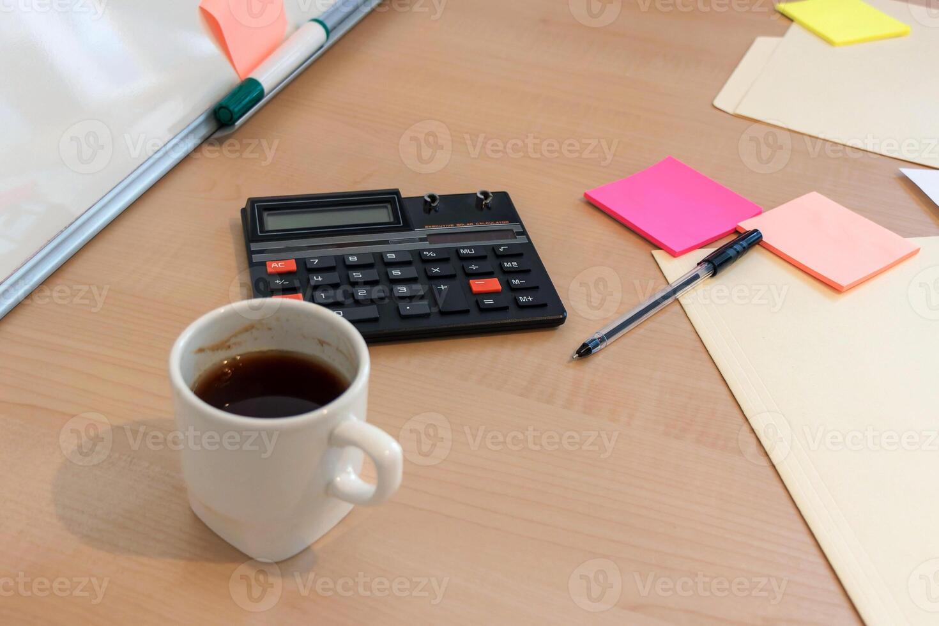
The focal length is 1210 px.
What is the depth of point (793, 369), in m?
0.57
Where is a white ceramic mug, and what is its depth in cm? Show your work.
Pixel: (277, 452)
Opposite edges: (255, 300), (297, 552)
Size in the image = sqrt((297 - 255)^2 + (552 - 300)^2) = 255 px
Physical size ≈ 9.6 cm
Distance = focal length * physical size / size in the image = 1210 * 9.6 / 255 = 45.6 cm
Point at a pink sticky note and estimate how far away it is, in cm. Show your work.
Pixel: (829, 240)
Opposite edges: (743, 221), (912, 255)
Size in the image = sqrt((912 - 743)^2 + (255 - 221)^2) = 172 px
Physical size ≈ 9.3 cm
Distance = focal length * physical size / size in the image = 1210 * 9.3 / 172 = 65.4 cm
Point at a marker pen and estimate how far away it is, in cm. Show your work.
Pixel: (273, 70)
Opposite edges: (217, 119), (325, 23)
Size in the image = sqrt((325 - 217)^2 + (119 - 23)^2) = 144 px
Physical size ≈ 8.3 cm
Distance = focal length * physical size / size in the image = 1210 * 8.3 / 144 = 69.7 cm
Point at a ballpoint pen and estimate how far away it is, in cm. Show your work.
Pixel: (671, 293)
Opposite edges: (573, 357), (761, 233)
Size in the image = sqrt((761 - 573)^2 + (357 - 233)^2) = 225 px
Physical size ≈ 11.2 cm
Distance = focal length * physical size / size in the image = 1210 * 11.2 / 225 = 60.2 cm
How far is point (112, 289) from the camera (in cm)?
56.5
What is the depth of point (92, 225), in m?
0.59
